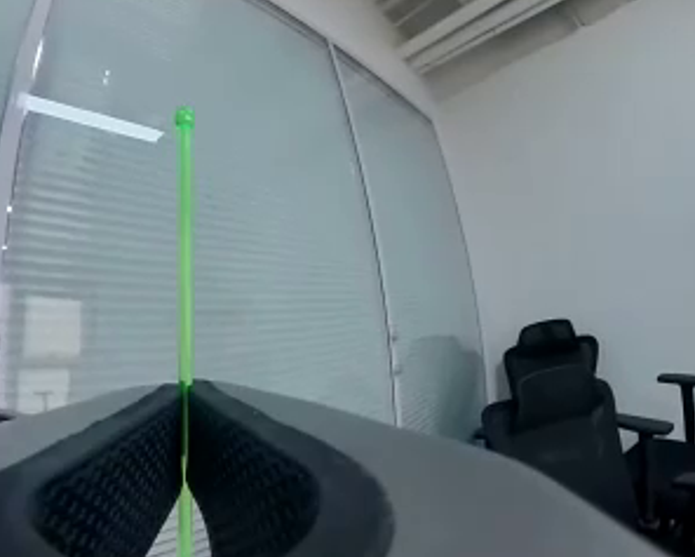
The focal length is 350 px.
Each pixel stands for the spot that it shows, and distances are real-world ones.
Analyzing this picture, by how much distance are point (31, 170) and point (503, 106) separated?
2.459m

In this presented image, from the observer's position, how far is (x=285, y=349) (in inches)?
31.67

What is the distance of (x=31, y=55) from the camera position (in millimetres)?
367

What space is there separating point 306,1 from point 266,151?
0.900 meters

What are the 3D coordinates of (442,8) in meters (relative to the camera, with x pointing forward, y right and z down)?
(2.045, 0.760, -1.670)

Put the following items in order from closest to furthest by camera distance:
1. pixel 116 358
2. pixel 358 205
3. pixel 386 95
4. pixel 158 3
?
pixel 116 358, pixel 158 3, pixel 358 205, pixel 386 95

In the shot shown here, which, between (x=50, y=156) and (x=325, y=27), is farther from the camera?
(x=325, y=27)

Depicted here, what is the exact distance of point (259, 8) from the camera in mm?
978

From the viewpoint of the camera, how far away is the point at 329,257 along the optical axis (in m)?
0.997

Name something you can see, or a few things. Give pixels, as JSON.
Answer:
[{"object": "star stick", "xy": [181, 271]}]

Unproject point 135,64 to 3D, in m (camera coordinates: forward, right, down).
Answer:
(0.557, -0.413, -0.447)

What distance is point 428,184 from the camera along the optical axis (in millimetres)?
1788

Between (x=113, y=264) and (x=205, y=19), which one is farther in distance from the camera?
(x=205, y=19)

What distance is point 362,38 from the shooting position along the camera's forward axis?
159.6 centimetres

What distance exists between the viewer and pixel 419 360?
135.3 centimetres

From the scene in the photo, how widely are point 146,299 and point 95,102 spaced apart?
38.8 cm

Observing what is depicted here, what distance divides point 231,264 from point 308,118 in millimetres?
600

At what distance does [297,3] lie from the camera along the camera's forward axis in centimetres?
116.1
